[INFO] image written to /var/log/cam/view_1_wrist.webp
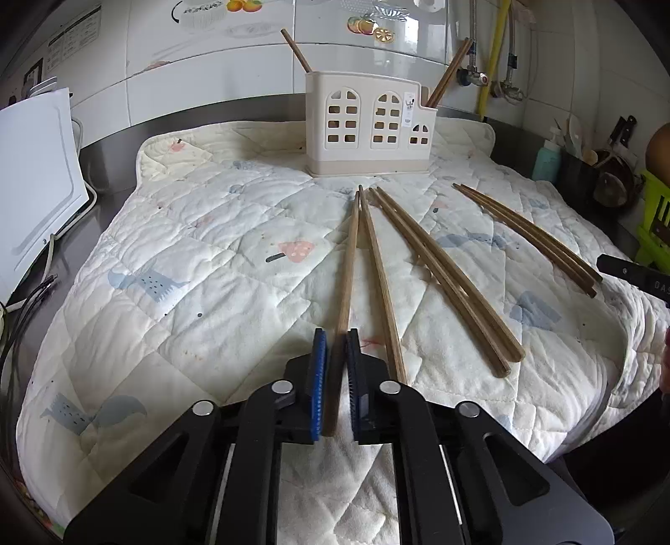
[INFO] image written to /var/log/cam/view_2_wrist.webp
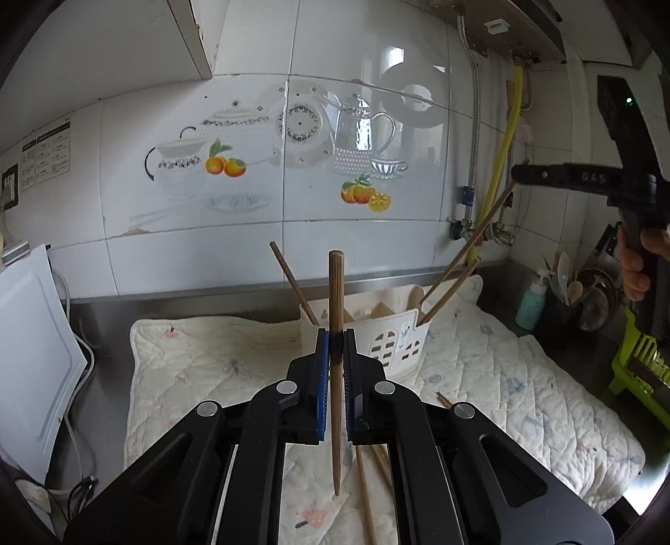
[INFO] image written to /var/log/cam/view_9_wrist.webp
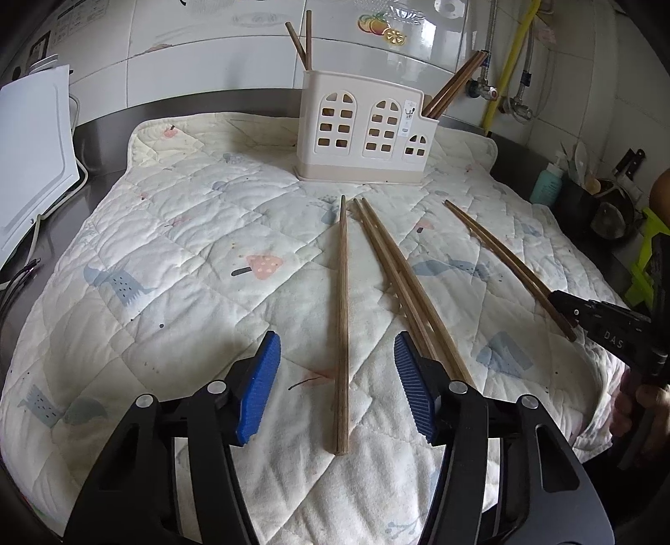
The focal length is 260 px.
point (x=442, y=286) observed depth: 0.196 metres.
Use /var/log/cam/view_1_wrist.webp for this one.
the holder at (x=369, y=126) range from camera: 0.299 metres.
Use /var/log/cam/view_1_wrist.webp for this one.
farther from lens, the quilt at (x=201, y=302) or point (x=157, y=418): The quilt at (x=201, y=302).
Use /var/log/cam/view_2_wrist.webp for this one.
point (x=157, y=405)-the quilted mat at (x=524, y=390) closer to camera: Point (x=157, y=405).
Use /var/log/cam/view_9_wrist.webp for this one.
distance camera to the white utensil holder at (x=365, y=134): 0.291 metres.
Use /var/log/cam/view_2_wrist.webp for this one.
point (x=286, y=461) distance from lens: 0.247 metres.
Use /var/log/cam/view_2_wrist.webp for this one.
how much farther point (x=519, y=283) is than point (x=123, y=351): 0.260 metres.
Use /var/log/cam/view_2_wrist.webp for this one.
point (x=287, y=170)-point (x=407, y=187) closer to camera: Point (x=287, y=170).
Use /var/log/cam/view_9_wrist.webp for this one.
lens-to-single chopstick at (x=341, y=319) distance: 0.157 metres.
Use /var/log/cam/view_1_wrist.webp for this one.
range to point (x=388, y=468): 0.082 metres.
